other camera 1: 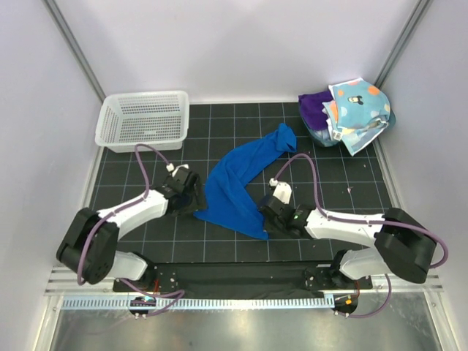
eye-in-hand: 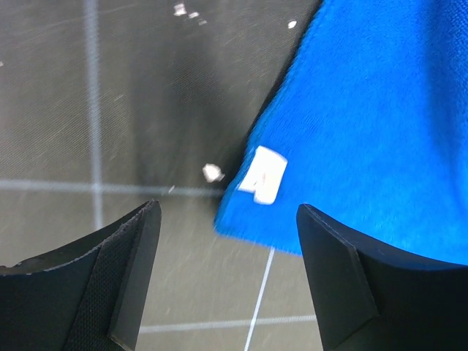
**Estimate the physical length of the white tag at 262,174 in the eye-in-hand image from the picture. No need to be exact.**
3 cm

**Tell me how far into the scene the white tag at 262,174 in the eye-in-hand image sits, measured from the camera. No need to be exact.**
16 cm

